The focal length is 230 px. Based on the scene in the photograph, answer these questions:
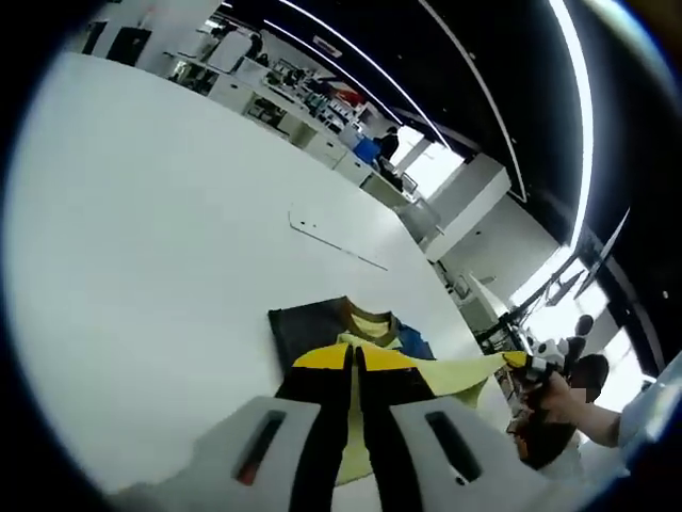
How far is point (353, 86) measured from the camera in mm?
5363

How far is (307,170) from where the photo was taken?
0.74 metres

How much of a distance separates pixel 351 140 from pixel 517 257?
4146 millimetres

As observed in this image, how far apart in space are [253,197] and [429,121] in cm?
591.0

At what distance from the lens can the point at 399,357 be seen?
94 millimetres

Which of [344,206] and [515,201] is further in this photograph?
[515,201]

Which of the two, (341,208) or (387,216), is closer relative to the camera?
(341,208)

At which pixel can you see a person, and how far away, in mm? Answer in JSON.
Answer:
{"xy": [388, 141], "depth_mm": 4478}

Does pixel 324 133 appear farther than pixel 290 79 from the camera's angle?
No

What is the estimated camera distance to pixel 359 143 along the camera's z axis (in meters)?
2.51

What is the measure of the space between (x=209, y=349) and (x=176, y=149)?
373 mm

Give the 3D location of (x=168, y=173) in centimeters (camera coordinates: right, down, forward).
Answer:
(-29.0, -12.2, 25.4)

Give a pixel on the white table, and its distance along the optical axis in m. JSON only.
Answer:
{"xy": [161, 246], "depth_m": 0.183}

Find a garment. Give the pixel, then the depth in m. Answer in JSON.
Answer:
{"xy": [311, 324], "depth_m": 0.263}

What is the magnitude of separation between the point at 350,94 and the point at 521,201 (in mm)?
5493

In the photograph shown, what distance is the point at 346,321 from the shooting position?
12.38 inches

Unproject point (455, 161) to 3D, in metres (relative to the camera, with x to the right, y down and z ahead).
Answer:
(2.713, -2.301, 5.102)

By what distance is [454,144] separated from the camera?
16.885ft

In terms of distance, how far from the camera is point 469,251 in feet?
15.78

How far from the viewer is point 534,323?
9.762 ft
